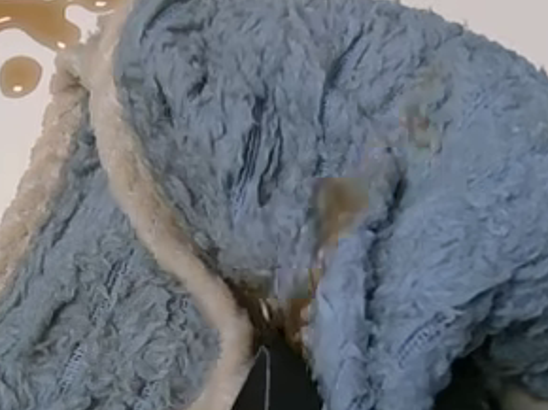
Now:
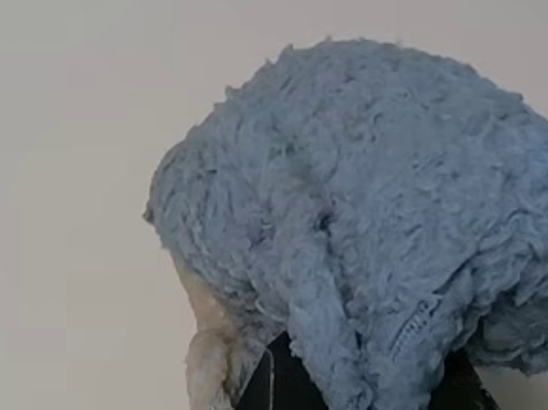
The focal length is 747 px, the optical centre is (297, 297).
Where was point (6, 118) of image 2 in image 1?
out of view
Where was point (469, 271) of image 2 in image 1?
moved
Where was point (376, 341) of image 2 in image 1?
moved
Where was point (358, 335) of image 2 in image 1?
moved
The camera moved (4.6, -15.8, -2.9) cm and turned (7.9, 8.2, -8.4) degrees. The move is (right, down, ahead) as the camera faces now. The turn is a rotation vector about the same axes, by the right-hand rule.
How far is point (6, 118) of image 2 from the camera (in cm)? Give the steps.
Match in image 1: out of view, so can't triangulate
Estimated depth ≈ 28.3 cm
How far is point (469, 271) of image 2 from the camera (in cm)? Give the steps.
Match in image 1: it moved, so can't triangulate
Estimated depth ≈ 9.7 cm
